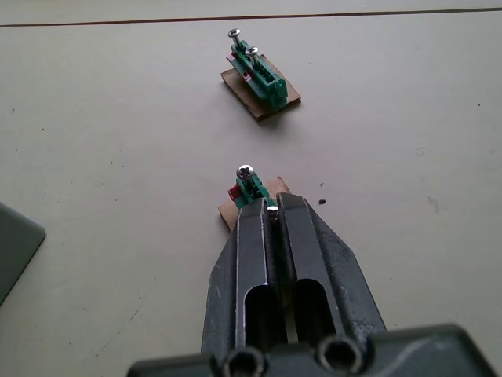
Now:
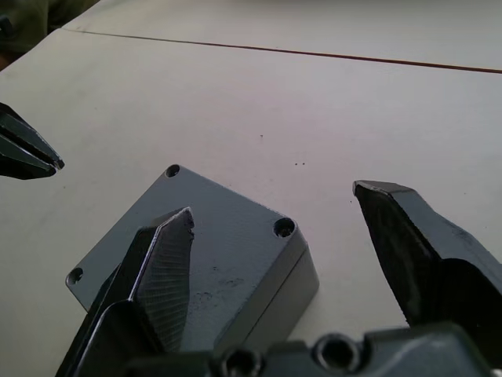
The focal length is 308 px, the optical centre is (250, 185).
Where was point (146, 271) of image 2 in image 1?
on the gripper
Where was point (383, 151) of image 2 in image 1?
[113, 65]
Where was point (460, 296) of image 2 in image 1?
on the gripper
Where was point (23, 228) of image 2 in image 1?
out of view
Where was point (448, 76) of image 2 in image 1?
out of view
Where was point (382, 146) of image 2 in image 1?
[114, 61]
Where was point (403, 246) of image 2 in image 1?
on the gripper
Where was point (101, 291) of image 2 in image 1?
on the gripper
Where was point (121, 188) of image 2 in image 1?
out of view
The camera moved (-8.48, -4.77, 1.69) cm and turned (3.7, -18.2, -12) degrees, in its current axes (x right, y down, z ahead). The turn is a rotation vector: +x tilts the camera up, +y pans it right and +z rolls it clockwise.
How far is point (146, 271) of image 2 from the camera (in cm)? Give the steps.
Match in image 1: it moves with the camera, so can't triangulate
Estimated depth ≈ 6.7 cm
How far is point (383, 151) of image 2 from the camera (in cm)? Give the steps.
Match in image 1: (113, 65)
Lens distortion: small
Corrected for the turn = (113, 65) rotated by (-3.7, 18.2, 12) degrees = (243, 81)
Disparity in x = 243 − 383 = -140 px
Pixels from centre = 243 − 250 = -7 px
Depth = (focal length × move right − pixels from centre × move ahead) ÷ disparity = (308 × (-8.48) − (-7) × 1.69) ÷ (-140) = (-2611.84 − (-11.83)) ÷ (-140) = -2600.01 ÷ (-140) = 18.6 cm
